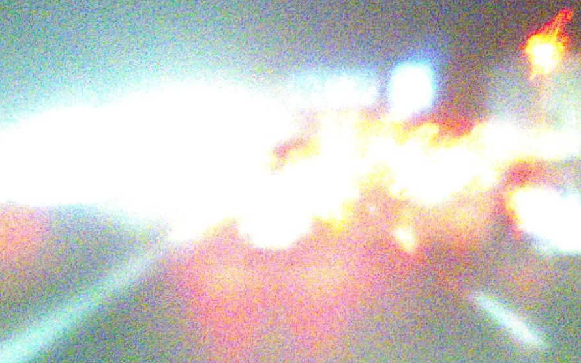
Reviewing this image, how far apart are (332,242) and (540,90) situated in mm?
28620

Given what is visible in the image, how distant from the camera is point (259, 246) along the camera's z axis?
28.7 m

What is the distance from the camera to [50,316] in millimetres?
19436

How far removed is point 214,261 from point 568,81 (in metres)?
29.4

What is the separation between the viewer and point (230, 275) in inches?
1135

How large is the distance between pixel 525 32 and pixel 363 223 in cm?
2868

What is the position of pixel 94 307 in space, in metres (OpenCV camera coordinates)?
(-1.83, 1.17, 20.85)

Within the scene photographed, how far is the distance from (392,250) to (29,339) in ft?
39.9

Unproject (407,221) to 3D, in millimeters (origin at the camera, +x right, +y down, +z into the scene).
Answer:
(1515, 509, 28818)

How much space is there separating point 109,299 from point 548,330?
5.11 metres

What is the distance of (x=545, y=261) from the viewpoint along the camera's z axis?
27.6 m

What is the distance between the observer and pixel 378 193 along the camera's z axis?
94.5ft

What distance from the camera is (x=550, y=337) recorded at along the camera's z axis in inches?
701

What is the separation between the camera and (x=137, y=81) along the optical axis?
169 ft

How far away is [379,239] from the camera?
2883 cm

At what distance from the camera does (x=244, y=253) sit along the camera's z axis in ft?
94.6

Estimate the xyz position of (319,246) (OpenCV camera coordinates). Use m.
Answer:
(0.38, 0.82, 28.67)

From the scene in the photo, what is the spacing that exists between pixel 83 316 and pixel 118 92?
32.2 meters
